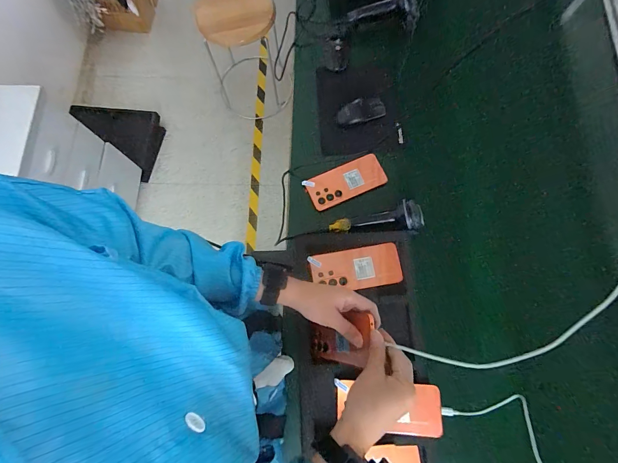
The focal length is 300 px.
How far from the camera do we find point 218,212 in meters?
1.421

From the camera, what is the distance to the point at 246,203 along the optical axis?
4.659 feet

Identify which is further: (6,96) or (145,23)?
(145,23)

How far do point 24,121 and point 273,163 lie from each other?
0.883 meters

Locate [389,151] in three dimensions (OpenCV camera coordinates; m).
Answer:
(0.187, -0.185, 0.703)

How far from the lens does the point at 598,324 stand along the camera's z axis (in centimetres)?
67.5

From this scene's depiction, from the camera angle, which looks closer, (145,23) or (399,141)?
(399,141)

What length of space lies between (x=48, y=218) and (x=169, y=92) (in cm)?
154.6

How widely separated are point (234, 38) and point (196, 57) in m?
0.482

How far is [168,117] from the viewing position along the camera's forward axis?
4.944ft

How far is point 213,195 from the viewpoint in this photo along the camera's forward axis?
1422mm

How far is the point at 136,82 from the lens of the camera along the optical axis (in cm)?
157.0

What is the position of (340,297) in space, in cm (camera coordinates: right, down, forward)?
(4.7, 9.8, 45.1)

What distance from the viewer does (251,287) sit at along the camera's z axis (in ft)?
1.366

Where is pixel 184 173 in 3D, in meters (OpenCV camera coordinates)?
(-0.577, -0.269, 1.418)

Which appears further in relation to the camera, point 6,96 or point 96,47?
point 96,47

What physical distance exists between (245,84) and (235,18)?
408mm

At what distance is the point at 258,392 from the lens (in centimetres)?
42.7

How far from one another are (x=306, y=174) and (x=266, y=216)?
0.753 m

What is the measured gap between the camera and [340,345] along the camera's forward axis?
19.00 inches

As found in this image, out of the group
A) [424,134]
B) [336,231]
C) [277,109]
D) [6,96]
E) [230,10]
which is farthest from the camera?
[277,109]

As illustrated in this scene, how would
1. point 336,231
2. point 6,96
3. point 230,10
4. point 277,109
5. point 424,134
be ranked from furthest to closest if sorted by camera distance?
point 277,109 → point 230,10 → point 6,96 → point 424,134 → point 336,231

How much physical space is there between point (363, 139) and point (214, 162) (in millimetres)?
930
